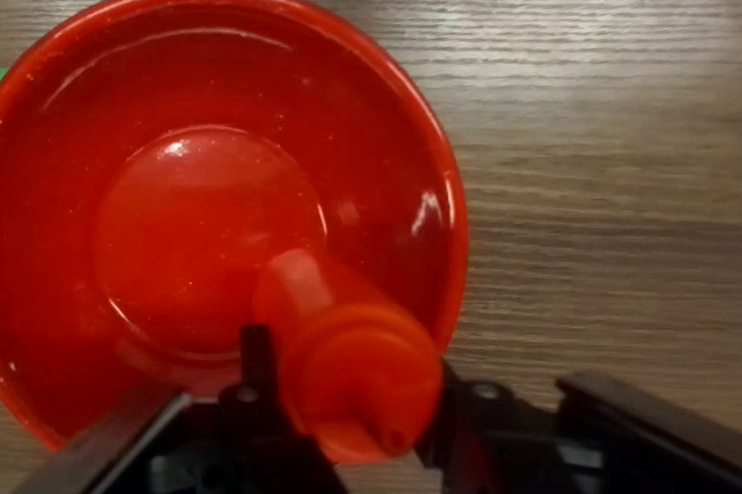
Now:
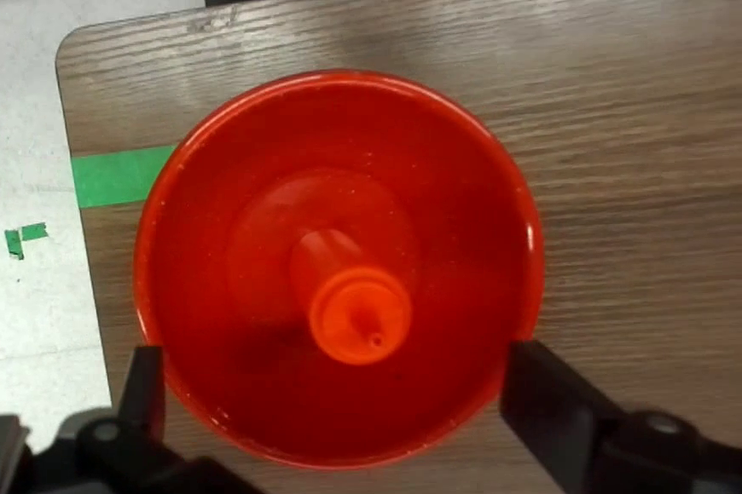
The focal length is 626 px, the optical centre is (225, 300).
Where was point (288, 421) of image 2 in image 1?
hidden
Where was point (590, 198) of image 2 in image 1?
[529, 212]
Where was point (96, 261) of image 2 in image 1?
out of view
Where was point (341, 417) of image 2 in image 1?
hidden
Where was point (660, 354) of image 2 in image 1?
hidden
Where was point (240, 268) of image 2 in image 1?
[109, 235]
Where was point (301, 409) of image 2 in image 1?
hidden
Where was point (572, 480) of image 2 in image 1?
on the gripper
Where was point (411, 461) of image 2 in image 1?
out of view
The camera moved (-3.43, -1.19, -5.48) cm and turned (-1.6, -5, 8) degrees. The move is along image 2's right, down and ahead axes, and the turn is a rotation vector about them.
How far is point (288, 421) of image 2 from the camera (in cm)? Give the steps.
In image 1: hidden, so can't triangulate
Depth by eye ≈ 27.6 cm
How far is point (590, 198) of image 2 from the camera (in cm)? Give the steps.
In image 1: (529, 212)
Lens distortion: small
Without the rotation = (529, 212) rotated by (1.6, 5, -8) degrees = (584, 142)
Parallax in y = 142 − 198 = -56 px
Pixels from centre = 142 − 300 = -158 px
Depth = (focal length × move down − pixels from centre × move ahead) / parallax = (626 × (-1.19) − (-158) × (-5.48)) / (-56) = (-744.94 − 865.84) / (-56) = -1610.78 / (-56) = 28.8 cm
